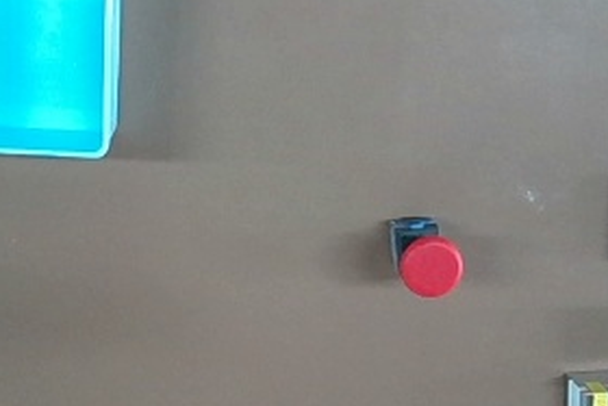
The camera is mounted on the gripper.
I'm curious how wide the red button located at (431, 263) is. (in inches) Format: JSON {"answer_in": 1.5}
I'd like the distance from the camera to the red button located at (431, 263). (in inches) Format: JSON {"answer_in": 20.2}
